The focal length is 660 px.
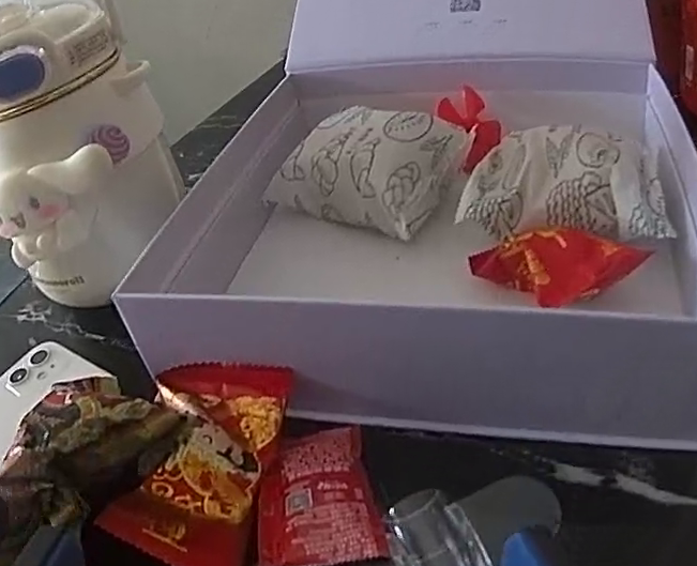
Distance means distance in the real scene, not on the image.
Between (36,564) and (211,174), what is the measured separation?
0.243m

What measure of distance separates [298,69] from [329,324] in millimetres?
237

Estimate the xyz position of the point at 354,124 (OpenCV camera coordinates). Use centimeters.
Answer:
(0.4, -8.4, 34.0)

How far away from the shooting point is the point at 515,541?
0.355 feet

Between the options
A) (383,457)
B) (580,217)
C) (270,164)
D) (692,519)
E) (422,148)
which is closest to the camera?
(692,519)

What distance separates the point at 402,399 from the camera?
0.769 feet

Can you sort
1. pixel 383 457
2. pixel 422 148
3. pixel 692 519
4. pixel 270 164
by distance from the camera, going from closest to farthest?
pixel 692 519
pixel 383 457
pixel 422 148
pixel 270 164

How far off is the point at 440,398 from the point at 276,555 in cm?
8.2

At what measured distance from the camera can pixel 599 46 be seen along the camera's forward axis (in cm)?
34.8

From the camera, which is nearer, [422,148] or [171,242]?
[171,242]

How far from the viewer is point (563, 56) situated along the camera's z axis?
35.3 cm

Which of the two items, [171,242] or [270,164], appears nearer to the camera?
[171,242]

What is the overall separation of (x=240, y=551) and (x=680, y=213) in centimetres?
23.5

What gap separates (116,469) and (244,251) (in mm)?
161

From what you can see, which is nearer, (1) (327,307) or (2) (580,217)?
(1) (327,307)

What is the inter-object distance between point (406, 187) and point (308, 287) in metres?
0.067

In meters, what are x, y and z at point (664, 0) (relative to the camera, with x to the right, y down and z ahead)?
(0.221, -0.201, 0.392)

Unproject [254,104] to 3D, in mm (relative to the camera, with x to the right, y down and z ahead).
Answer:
(-77, -151, 536)

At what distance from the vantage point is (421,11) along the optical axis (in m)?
0.388

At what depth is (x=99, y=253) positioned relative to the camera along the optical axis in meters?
0.301

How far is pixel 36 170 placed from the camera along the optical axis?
26.3 cm

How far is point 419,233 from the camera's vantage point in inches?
13.16

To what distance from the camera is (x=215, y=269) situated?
0.314m
